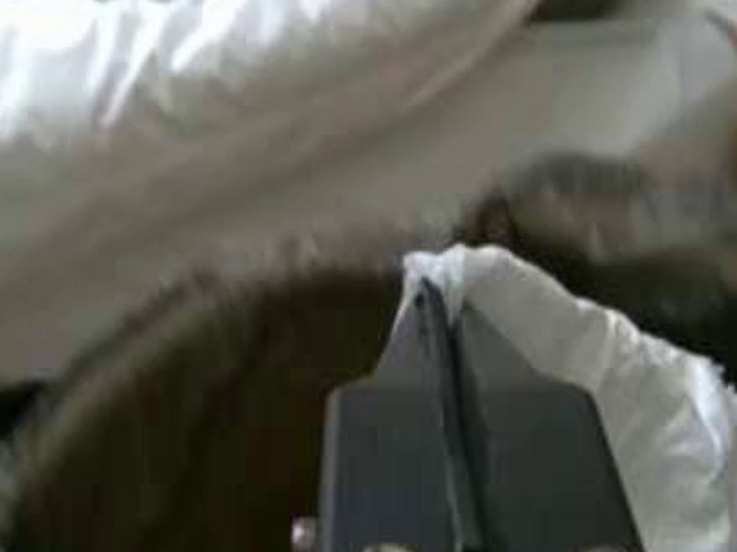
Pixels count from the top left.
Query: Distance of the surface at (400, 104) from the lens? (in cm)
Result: 78.1 cm.
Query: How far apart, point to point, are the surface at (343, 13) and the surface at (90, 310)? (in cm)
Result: 27.2 cm.
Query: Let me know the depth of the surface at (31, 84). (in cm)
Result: 65.8 cm.
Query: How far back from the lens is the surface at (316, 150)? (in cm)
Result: 74.4 cm.
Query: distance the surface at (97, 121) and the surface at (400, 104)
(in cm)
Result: 25.6 cm.
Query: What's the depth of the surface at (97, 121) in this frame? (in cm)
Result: 65.9 cm.
